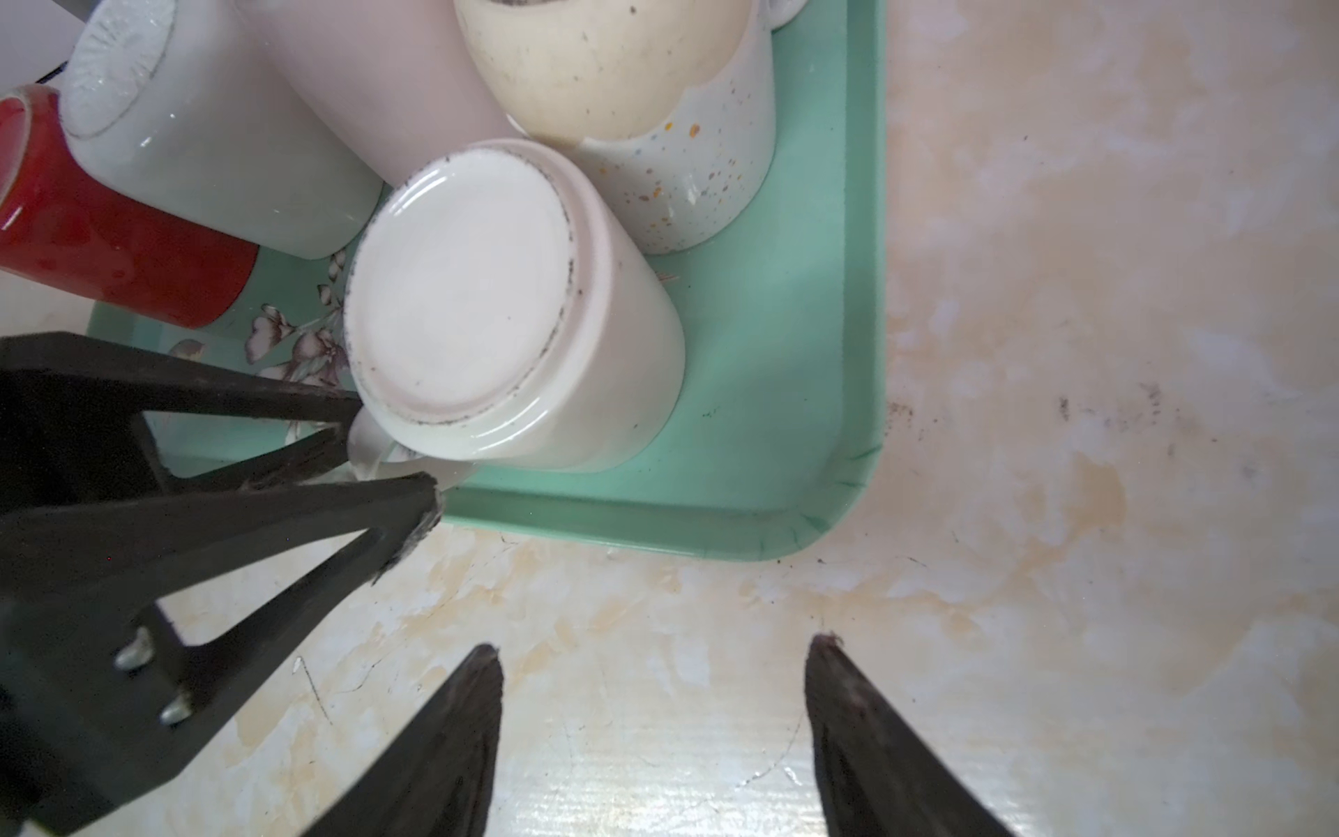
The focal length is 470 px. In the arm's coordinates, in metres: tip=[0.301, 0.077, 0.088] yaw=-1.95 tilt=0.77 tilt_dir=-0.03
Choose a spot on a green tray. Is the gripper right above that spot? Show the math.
Green tray: pixel (755, 466)
Where the gripper would land: (725, 610)
Gap right in the picture ≈ 0.013 m
Gap up in the picture ≈ 0.047 m
Picture right, in the arm's axes = (cos(yaw), sin(yaw)) = (cos(-1.95), sin(-1.95)) = (-0.370, -0.929)
Picture up, in the arm's axes = (-sin(yaw), cos(yaw)) = (0.929, -0.370)
Move = gap right × picture right + gap up × picture up = 0.013 × (-0.370, -0.929) + 0.047 × (0.929, -0.370) = (0.039, -0.029) m
Goal = tip + move = (0.301, 0.077) + (0.039, -0.029) = (0.340, 0.048) m
Distance to move = √(0.039² + (-0.029)²) = 0.049 m
Lined up (within 0.02 m)? 0.049 ≥ 0.02, so no
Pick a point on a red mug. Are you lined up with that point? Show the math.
Red mug: pixel (127, 239)
Where the gripper would land: (725, 610)
Gap right in the picture ≈ -0.283 m
Gap up in the picture ≈ 0.154 m
Picture right, in the arm's axes = (cos(yaw), sin(yaw)) = (cos(-1.95), sin(-1.95)) = (-0.370, -0.929)
Picture up, in the arm's axes = (-sin(yaw), cos(yaw)) = (0.929, -0.370)
Move = gap right × picture right + gap up × picture up = -0.283 × (-0.370, -0.929) + 0.154 × (0.929, -0.370) = (0.248, 0.206) m
Goal = tip + move = (0.301, 0.077) + (0.248, 0.206) = (0.549, 0.283) m
Distance to move = √(0.248² + 0.206²) = 0.322 m
Lined up (within 0.02 m)? 0.322 ≥ 0.02, so no
